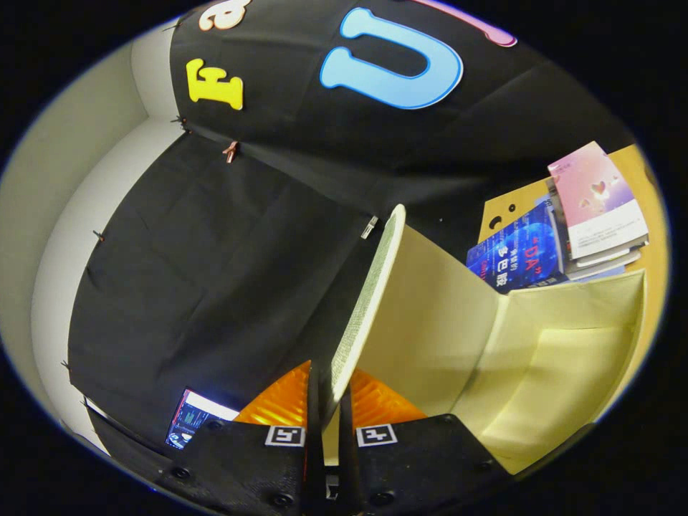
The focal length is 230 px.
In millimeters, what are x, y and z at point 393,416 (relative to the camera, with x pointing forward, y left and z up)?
(77, -22, -77)

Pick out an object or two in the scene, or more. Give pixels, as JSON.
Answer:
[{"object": "box", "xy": [553, 359]}, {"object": "lid", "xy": [367, 301]}]

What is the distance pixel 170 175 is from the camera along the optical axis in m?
0.84

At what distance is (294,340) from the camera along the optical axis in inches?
30.30

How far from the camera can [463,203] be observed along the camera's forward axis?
77.1cm

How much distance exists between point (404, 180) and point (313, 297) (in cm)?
59.6

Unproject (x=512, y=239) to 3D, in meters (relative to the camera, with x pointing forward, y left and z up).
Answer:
(0.403, -0.357, 0.050)

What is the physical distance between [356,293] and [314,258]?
8.62 inches

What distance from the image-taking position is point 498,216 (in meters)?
0.58

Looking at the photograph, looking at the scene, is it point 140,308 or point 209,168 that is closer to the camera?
point 140,308

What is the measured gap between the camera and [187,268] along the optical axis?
0.75 meters

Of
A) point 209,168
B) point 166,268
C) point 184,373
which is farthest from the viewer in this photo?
point 209,168

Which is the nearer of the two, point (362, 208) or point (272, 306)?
point (272, 306)

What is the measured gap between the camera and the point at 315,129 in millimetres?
707

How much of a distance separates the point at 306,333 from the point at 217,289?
370mm

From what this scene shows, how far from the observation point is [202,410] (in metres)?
0.55

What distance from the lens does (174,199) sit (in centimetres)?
81.2

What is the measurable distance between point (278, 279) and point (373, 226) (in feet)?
1.45
